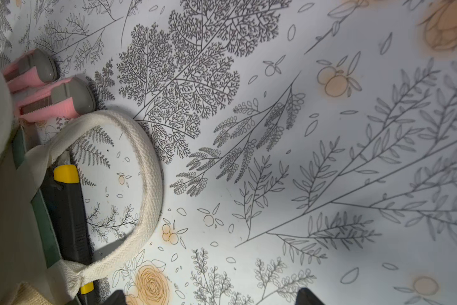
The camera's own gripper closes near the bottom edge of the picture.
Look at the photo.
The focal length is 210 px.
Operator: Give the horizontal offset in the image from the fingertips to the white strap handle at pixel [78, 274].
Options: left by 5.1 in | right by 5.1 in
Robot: left by 5.1 in
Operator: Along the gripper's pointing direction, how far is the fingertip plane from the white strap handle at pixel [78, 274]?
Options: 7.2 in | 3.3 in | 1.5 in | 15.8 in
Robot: 3.3 in
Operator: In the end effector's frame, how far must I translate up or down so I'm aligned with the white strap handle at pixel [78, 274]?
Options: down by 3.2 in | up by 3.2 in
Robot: down by 3.2 in
